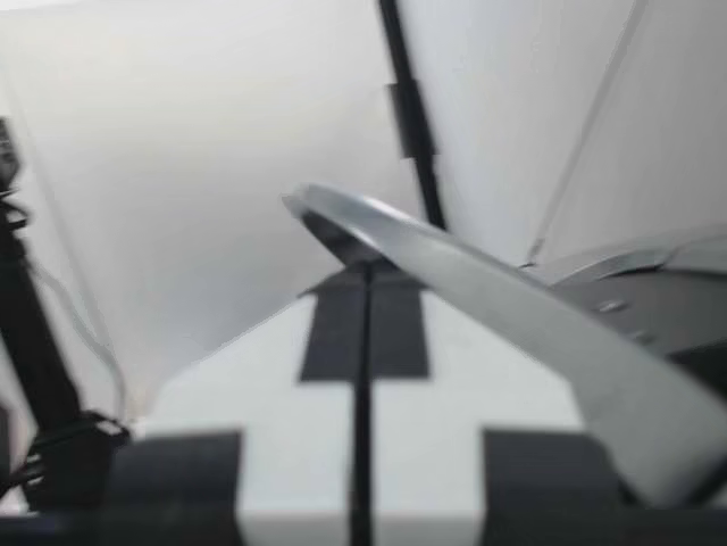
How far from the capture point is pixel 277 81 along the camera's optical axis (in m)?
0.731

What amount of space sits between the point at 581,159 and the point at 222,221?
43.0 centimetres

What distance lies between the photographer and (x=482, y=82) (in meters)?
0.597

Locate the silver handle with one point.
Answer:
(478, 297)

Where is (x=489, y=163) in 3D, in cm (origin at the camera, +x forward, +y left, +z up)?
(63.2, -11.2, 10.5)

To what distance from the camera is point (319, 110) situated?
737 millimetres

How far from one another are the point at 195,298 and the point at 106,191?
0.526ft

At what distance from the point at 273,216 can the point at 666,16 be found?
483 millimetres

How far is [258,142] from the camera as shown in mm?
764

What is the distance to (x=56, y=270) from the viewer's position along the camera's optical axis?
34.57 inches

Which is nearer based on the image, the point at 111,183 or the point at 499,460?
the point at 499,460

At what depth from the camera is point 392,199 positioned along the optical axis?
0.777 meters

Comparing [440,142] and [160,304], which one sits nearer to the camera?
[440,142]

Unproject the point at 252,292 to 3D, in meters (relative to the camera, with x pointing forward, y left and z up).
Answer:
(0.861, 0.128, -0.011)

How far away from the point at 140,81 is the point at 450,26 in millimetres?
339

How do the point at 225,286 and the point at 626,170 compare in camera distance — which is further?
the point at 225,286

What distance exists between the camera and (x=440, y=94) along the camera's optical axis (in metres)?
0.658

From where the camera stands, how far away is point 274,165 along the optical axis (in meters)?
0.774
